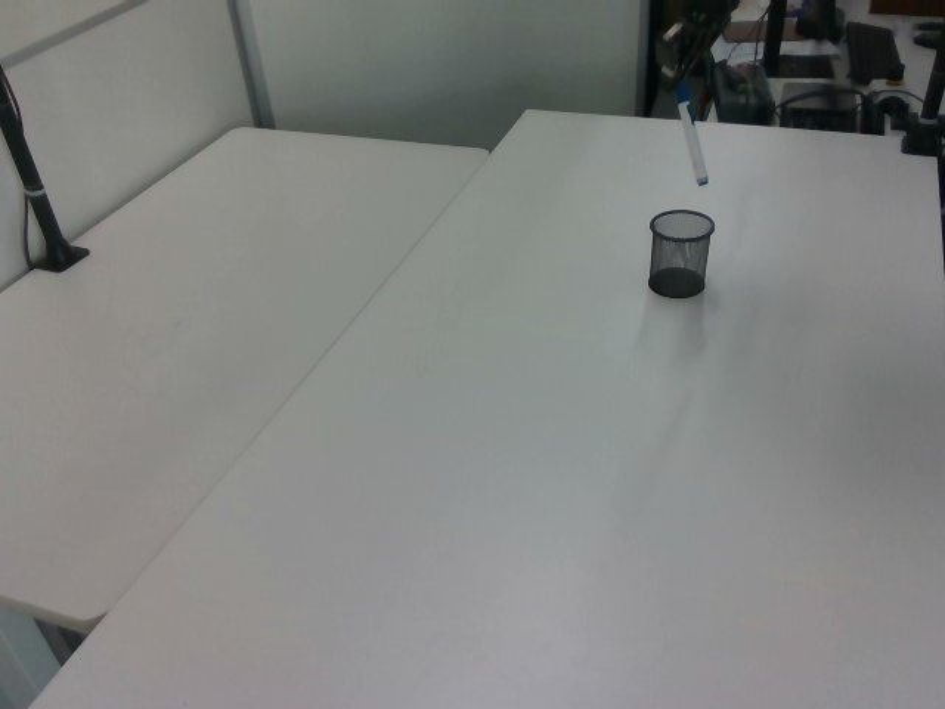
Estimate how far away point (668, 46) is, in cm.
110.0
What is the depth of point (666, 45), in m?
1.101
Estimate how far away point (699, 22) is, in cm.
110.8
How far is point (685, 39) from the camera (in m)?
1.117
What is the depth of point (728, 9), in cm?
107.9
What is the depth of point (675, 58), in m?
1.128
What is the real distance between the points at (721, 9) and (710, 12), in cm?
1.2
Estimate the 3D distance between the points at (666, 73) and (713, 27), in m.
0.081
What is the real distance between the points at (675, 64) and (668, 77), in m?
0.035
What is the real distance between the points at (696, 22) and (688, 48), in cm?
3.5
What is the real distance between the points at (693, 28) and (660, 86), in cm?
9.8
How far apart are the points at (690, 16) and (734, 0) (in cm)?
5.3
